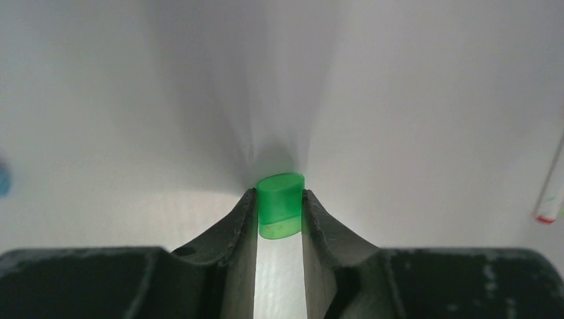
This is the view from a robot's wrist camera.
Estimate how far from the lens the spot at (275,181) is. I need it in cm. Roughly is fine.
14 centimetres

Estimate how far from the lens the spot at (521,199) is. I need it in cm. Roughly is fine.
23 centimetres

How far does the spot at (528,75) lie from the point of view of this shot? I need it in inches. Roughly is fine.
7 inches

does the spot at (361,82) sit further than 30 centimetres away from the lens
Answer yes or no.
no

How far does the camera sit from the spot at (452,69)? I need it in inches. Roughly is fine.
6 inches

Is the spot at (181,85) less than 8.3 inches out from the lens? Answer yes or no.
yes

